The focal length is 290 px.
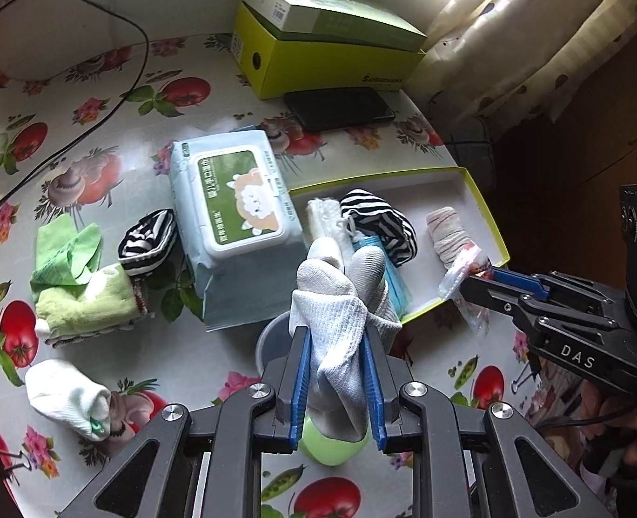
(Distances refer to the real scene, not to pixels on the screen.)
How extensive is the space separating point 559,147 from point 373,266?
998 millimetres

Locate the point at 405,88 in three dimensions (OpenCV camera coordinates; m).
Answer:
(0.163, -0.330, 0.464)

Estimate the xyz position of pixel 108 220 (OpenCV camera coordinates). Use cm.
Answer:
(-21.0, -3.8, 22.7)

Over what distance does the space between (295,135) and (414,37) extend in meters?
0.249

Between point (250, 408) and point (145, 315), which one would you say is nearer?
point (250, 408)

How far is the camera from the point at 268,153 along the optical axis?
0.238 m

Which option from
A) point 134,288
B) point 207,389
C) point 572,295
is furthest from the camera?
point 207,389

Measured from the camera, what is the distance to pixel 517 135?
2.438ft

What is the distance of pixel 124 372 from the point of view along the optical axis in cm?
19.4

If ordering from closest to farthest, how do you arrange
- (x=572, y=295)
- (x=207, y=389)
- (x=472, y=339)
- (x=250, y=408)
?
(x=250, y=408) → (x=572, y=295) → (x=207, y=389) → (x=472, y=339)

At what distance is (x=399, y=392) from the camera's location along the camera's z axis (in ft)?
0.257

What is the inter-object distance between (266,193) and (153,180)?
0.142 m

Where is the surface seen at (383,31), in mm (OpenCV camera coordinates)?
(83, -309, 290)

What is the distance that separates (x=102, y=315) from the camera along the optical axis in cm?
17.0

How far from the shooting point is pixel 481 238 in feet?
1.218

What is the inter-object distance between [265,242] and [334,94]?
11.39 inches

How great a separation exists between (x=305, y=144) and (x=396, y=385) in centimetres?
31.1

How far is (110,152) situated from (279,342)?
28.4 centimetres

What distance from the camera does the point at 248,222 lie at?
0.203 meters

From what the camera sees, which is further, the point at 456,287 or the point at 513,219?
the point at 513,219

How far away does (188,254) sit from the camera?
21.2 cm

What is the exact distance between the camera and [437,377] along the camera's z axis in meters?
0.285

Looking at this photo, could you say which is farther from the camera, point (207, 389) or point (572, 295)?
point (207, 389)
